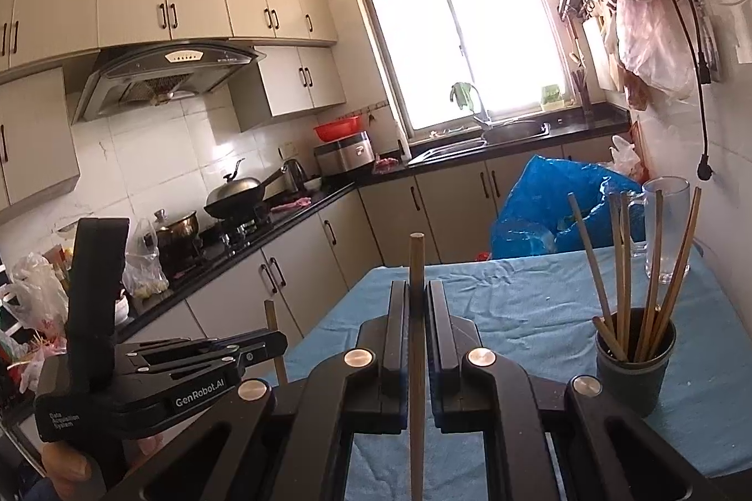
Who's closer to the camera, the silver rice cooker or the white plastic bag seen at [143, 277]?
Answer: white plastic bag
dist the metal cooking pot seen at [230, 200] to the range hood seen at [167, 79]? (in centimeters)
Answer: 60.9
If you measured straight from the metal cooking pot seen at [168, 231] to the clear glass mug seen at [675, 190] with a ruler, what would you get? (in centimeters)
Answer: 141.5
